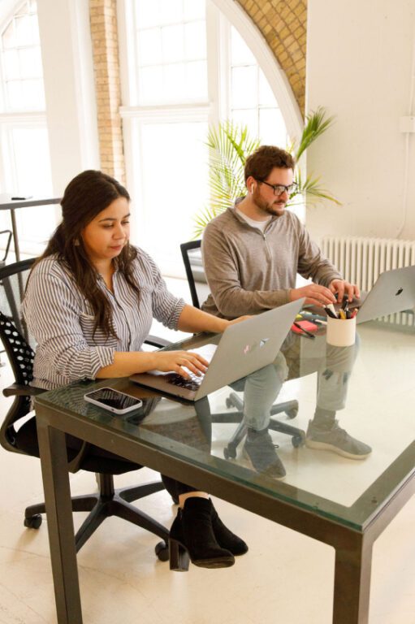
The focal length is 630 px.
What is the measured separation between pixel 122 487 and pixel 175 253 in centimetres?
447

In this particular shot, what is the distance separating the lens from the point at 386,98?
4188mm

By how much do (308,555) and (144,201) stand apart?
17.0 ft

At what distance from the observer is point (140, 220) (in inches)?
273

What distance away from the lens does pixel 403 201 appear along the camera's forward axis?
14.1 feet

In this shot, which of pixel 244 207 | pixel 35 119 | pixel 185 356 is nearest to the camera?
pixel 185 356

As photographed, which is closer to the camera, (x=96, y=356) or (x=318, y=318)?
(x=96, y=356)

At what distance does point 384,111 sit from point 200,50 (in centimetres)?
245

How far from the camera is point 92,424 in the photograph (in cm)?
151

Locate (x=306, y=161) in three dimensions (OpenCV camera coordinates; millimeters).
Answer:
(733, -1115, 4672)

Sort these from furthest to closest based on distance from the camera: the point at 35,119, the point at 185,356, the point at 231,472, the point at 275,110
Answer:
the point at 35,119, the point at 275,110, the point at 185,356, the point at 231,472

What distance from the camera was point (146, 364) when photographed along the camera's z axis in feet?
5.70

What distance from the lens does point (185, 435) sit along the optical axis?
4.67 feet

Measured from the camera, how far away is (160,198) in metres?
6.73

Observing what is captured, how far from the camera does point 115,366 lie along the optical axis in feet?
5.76

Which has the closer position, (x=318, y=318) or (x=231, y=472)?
(x=231, y=472)

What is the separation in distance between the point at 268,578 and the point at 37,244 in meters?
6.67

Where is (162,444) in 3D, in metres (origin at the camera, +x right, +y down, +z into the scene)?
(-0.10, 0.29, 1.39)

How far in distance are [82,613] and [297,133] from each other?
152 inches

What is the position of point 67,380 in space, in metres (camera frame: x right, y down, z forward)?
(-0.43, 0.21, 1.93)

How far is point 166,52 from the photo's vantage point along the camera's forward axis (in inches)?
246

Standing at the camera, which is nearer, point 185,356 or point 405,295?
point 185,356

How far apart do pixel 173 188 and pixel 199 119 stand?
798 millimetres
